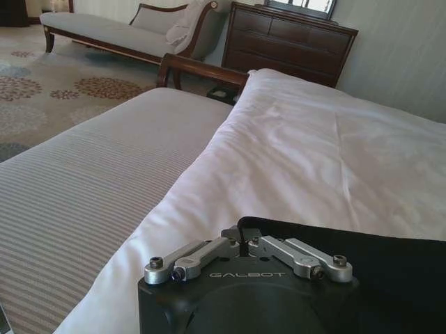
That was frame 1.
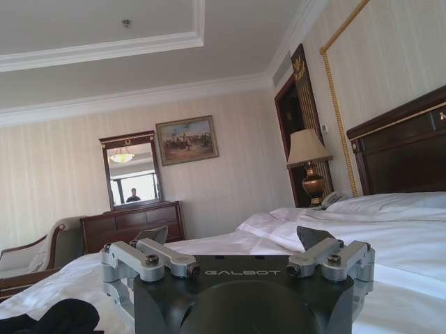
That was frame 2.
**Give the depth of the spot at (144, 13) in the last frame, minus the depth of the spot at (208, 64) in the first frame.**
1079 millimetres

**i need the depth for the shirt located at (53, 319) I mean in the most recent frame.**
468 millimetres

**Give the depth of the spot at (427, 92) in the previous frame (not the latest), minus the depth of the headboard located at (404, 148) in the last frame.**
1201 millimetres

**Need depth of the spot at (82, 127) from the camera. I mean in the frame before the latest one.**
899 millimetres

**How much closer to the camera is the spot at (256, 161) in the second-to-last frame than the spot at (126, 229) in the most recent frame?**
2584 millimetres

